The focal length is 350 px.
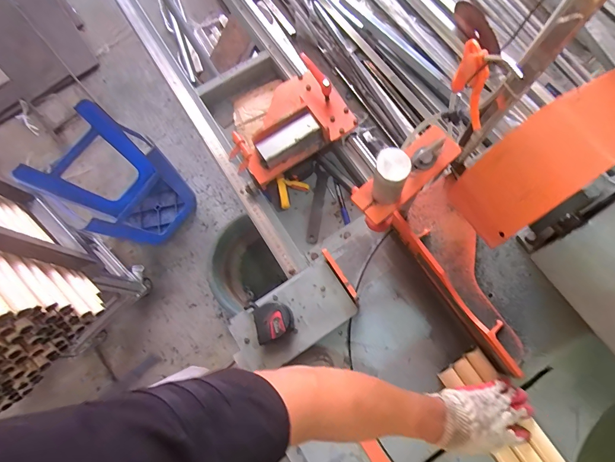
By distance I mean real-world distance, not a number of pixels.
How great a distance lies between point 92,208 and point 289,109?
1.000 metres

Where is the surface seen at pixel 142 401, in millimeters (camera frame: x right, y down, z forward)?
(-105, 109, 235)

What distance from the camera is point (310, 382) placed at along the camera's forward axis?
13.25 inches

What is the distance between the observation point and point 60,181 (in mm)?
1248

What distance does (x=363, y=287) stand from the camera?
2.082 feet

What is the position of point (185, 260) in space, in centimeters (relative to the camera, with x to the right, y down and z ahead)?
(-45.8, 11.4, 139.1)

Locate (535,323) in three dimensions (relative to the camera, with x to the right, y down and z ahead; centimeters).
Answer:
(38.3, 15.5, 55.8)

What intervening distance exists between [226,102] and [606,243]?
0.869 meters

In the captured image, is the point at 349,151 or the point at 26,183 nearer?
the point at 349,151

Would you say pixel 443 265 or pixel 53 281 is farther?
pixel 53 281

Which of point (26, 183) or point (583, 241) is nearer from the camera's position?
point (583, 241)

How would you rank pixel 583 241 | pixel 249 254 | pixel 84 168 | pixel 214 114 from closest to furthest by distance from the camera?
pixel 583 241 → pixel 214 114 → pixel 249 254 → pixel 84 168

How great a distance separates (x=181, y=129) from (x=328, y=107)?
3.287ft

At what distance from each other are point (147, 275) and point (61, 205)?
0.360 meters

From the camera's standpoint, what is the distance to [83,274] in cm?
99.5

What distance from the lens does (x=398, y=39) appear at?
145.6 cm

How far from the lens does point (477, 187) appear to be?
0.281m

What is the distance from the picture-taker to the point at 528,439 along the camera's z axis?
19.86 inches

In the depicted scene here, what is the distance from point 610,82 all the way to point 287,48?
1559 millimetres

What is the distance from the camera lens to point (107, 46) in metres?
1.714

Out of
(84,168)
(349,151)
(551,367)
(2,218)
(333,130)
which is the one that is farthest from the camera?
(84,168)

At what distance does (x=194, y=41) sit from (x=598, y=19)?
162.1cm

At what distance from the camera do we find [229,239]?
1.316 m
